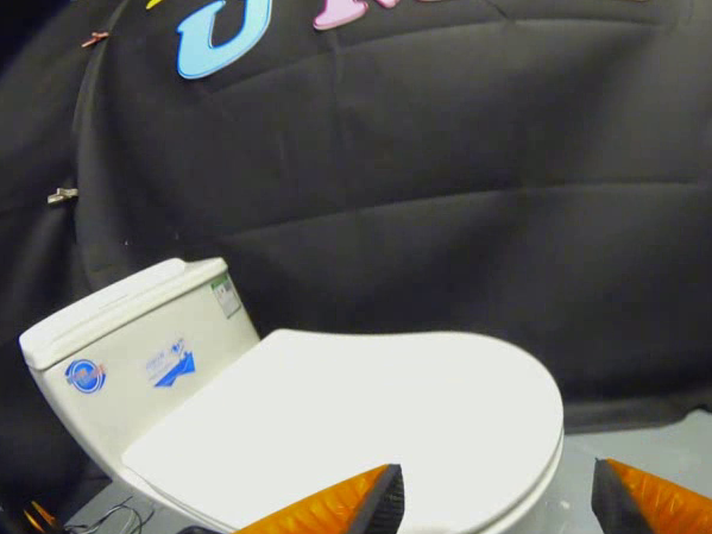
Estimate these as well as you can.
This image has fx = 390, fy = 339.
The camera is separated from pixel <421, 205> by 70 cm.
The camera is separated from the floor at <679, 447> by 50 cm.
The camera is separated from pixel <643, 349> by 61 cm.
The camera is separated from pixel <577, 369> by 68 cm.
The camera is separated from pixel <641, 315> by 60 cm.
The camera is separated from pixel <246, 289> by 91 cm.
